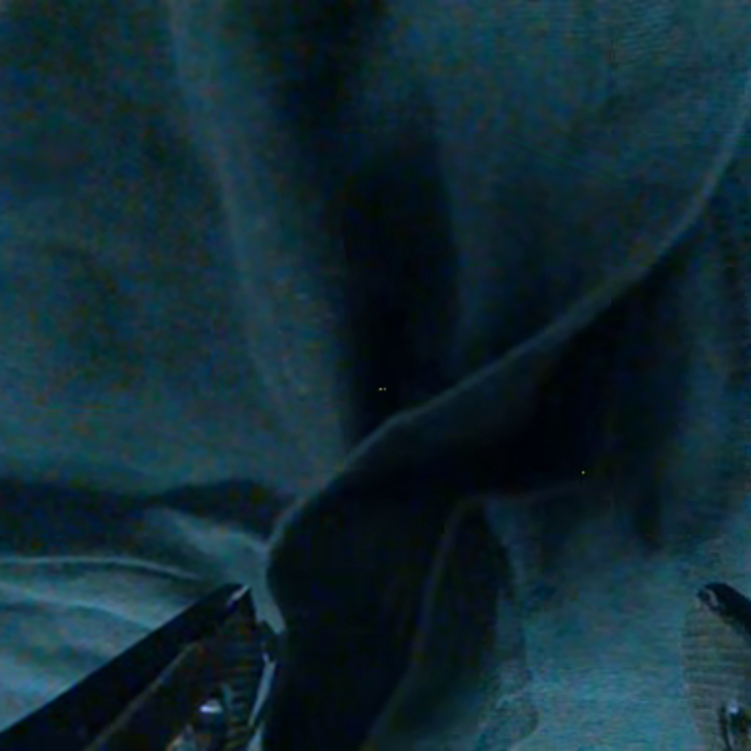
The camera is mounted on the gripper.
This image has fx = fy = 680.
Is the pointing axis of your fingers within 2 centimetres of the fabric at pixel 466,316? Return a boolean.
False
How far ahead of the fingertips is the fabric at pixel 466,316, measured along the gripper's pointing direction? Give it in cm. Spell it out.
Three centimetres.
